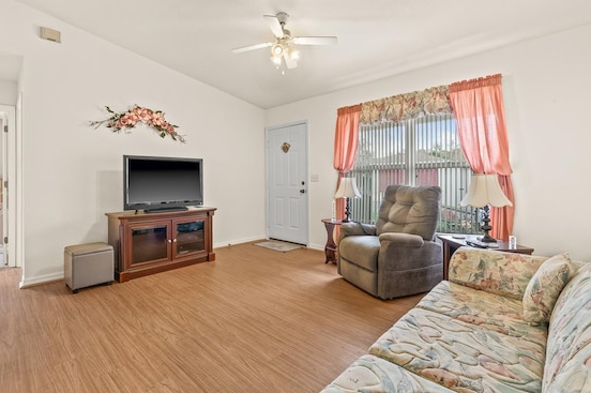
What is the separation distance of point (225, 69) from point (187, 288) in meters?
2.98

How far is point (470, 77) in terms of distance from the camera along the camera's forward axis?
3267 mm

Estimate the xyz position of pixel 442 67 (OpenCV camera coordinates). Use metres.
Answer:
(1.74, -1.52, 3.45)

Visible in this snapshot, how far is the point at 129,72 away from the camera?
150 inches

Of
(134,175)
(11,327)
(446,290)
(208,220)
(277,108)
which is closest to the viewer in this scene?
(446,290)

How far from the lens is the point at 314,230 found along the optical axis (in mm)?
4882

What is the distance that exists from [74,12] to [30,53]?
2.16 feet

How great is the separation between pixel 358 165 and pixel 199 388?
11.2ft

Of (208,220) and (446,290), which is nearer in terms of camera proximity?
(446,290)

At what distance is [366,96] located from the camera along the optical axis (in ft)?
13.5

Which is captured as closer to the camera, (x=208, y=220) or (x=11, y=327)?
(x=11, y=327)

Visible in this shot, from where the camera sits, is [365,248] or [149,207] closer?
[365,248]

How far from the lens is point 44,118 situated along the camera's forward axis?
10.5 ft

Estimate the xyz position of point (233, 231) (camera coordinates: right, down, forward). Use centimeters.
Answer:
(-109, 61, 513)

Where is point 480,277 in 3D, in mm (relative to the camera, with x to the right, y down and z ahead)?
(1183, 518, 1935)

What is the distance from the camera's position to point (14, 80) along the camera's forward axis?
3.76 meters

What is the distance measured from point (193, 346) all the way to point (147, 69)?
145 inches

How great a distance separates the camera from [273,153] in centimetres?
548

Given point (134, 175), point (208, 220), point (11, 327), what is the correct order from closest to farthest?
point (11, 327) → point (134, 175) → point (208, 220)

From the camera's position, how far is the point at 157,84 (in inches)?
160

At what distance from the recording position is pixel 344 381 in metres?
1.07

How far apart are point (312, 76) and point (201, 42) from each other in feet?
4.97

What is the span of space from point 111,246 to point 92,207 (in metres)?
0.70
